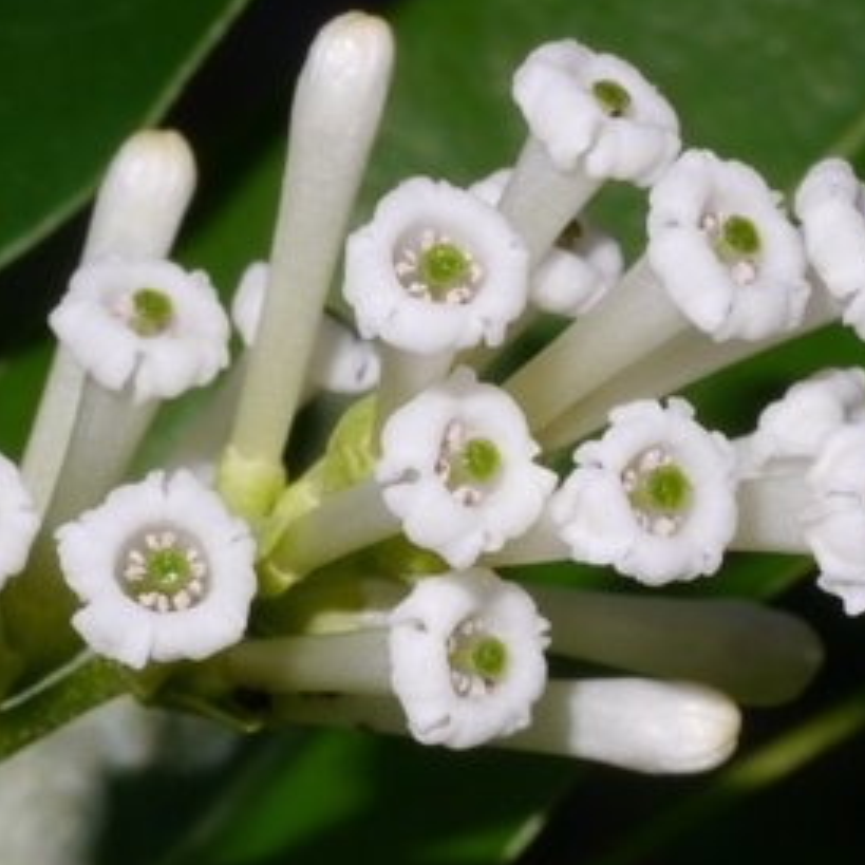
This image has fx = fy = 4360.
**Question:** Report the depth value at the white flower tube at 308,242. Measure in millimetres. Number only.
**Answer:** 177

**Question:** How big is the depth gap between point 17,828 and the flower cluster at 438,442? Measure in millimetres. Number only.
**Answer:** 45

**Question:** how far away is the green stem at 749,781 from the camera in this shot
Measure in millimetres. Number only.
**Answer:** 223

**Question:** What is the true 3D distance from the white flower tube at 308,242 to point 803,83? Measure in millimetres. Number only.
**Answer:** 49

**Question:** distance from camera to point 422,87? Measure in millimetres. Number only.
**Answer:** 217

**Question:** Guess how far point 803,83 is from the lens. Measure in millimetres. Number only.
**Answer:** 218

